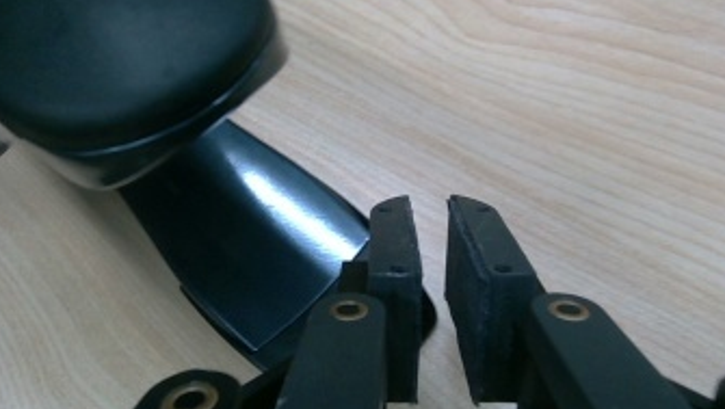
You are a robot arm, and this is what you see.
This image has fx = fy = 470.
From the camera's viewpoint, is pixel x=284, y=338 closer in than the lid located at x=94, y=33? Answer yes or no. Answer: No
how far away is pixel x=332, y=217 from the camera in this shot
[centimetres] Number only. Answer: 14.4
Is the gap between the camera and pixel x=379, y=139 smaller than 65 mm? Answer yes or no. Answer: No
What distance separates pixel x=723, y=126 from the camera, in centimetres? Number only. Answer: 14.2
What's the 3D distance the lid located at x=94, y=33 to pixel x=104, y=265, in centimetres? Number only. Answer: 8.7
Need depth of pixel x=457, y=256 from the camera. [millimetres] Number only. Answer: 88
